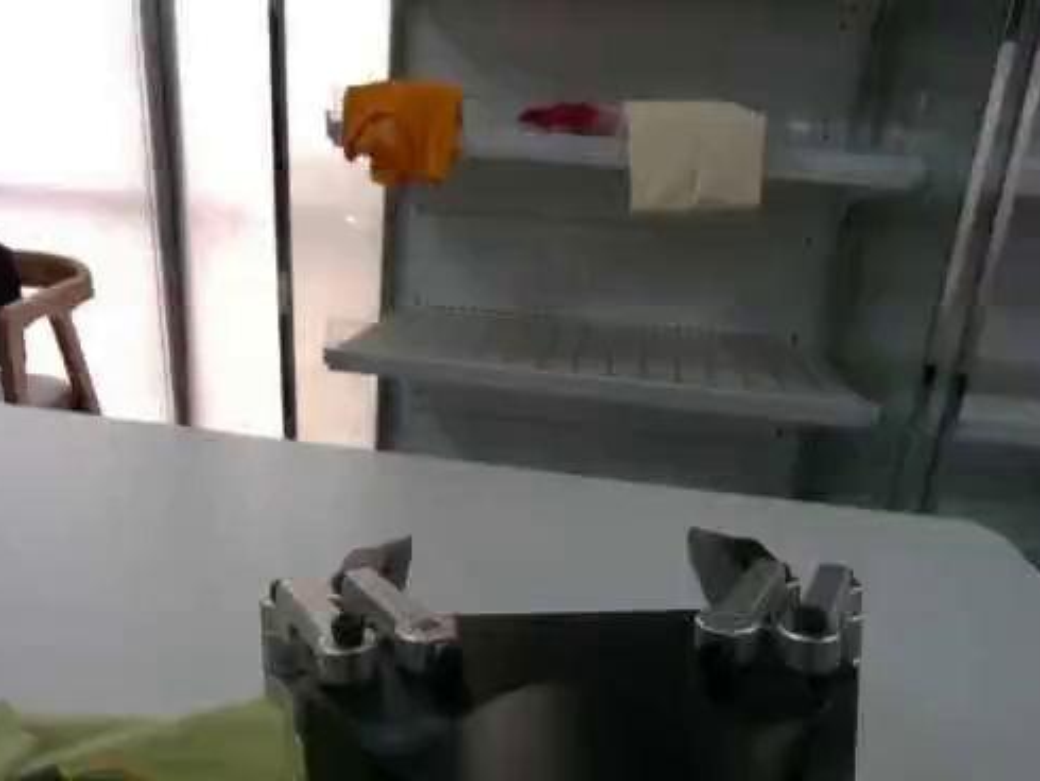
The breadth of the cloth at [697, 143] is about 19.3 cm.
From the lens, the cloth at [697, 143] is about 102.2 cm away.
